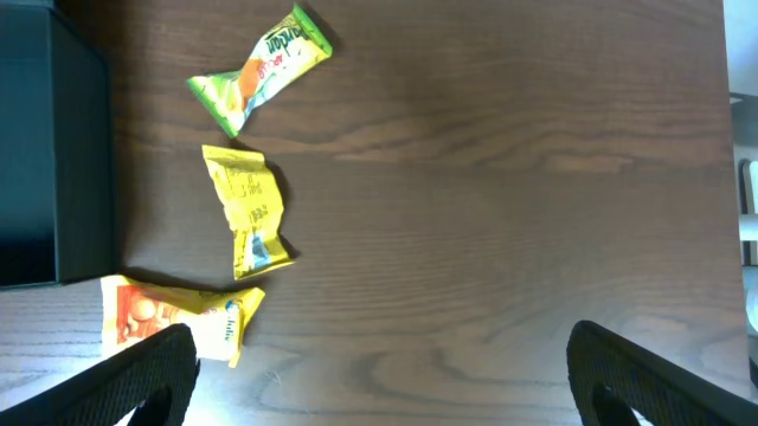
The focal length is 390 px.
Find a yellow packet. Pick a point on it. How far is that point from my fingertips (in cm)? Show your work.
Where the fingertips would meet: pixel (374, 352), depth: about 9.5 cm
Yellow packet: pixel (143, 307), depth: about 28.7 cm
Forward = object depth - fingertip depth = 28.7 - 9.5 = 19.2 cm
Right of the fingertips: about -17.4 cm
Down from the fingertips: about 3.8 cm
Distance = sqrt(forward^2 + right^2 + down^2) = sqrt(19.2^2 + (-17.4)^2 + 3.8^2) = 26.2 cm
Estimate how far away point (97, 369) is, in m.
0.071
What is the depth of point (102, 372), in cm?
7.0
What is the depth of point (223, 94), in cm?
31.5
